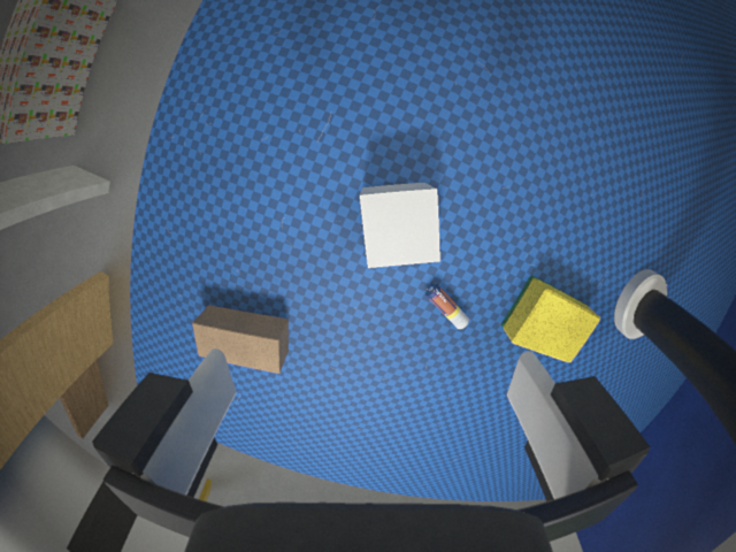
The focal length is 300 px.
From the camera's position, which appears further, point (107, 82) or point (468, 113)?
point (107, 82)

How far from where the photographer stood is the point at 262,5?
0.549 ft

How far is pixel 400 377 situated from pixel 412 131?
9.53 inches

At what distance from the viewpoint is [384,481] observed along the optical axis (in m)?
0.40

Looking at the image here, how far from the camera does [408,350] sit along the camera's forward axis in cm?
29.2

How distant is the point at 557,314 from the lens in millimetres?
237

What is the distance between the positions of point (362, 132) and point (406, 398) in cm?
27.8

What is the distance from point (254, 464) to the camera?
1818 mm

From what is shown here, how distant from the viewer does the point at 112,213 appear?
110.1cm

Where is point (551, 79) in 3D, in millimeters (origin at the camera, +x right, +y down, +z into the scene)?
(162, -173, 187)

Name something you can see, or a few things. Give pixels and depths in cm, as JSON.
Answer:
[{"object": "battery", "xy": [446, 306], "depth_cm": 25.6}, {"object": "sponge", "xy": [549, 321], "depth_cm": 24.0}, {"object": "block", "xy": [400, 224], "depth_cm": 19.3}, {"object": "box", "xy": [243, 337], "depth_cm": 24.7}]

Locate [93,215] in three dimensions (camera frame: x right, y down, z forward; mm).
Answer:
(-1484, -327, 1102)

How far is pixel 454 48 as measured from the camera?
18.4cm

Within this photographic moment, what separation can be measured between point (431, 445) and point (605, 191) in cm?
37.6

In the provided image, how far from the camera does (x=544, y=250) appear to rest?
0.816 ft

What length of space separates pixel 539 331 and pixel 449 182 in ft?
0.53

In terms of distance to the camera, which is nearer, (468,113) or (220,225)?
(468,113)
